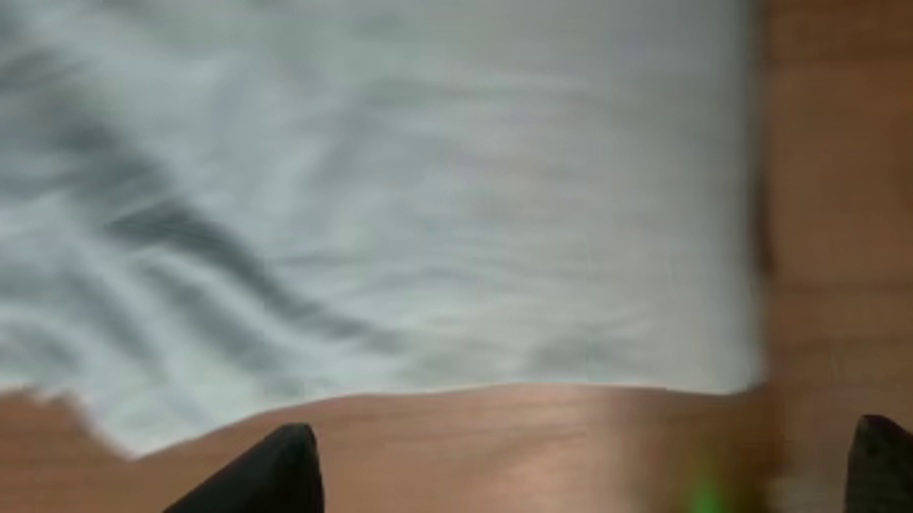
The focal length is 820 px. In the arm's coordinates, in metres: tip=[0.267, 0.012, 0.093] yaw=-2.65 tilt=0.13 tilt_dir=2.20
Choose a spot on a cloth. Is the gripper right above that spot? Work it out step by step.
Cloth: at (270, 119)
Spot straight below the gripper: (572, 91)
Gap right in the image ≈ -0.071 m
Gap up in the image ≈ -0.007 m
Image right, in the arm's axes = (cos(yaw), sin(yaw)) = (cos(-2.65), sin(-2.65)) = (-0.882, -0.472)
Image up, in the arm's axes = (-sin(yaw), cos(yaw)) = (0.472, -0.882)
Move = gap right × image right + gap up × image up = -0.071 × (-0.882, -0.472) + (-0.007) × (0.472, -0.882) = (0.059, 0.040) m
Target = tip + move = (0.267, 0.012) + (0.059, 0.040) = (0.326, 0.052) m
Length of the move = √(0.059² + 0.040²) = 0.071 m
Lined up (within 0.02 m)? 0.071 ≥ 0.02, so no
